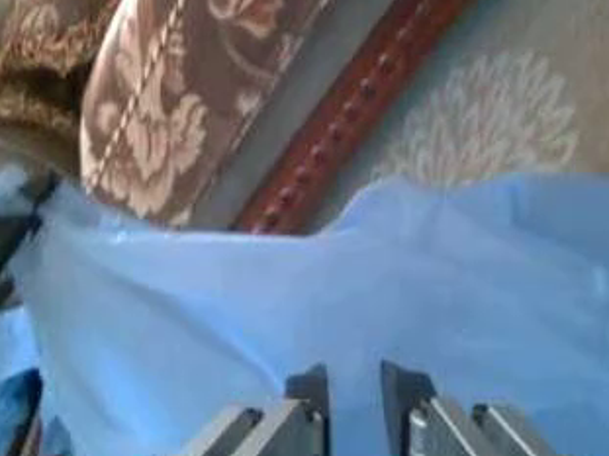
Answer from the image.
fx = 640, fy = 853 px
Depth of the spot at pixel 93,124 from the viewer? Use centimetres.

97.1 centimetres

Need depth of the spot at pixel 16,112 from the camera. Use centimetres.

103.2 centimetres

Estimate the distance between the camera and the spot at pixel 335,89. Use centimetres.

101.6 centimetres

How far away from the viewer does the spot at pixel 167,34 sit? Use centimetres.

88.7 centimetres

how far away is the spot at pixel 202,63 from the camera in this shot
Use centimetres.

89.4 centimetres

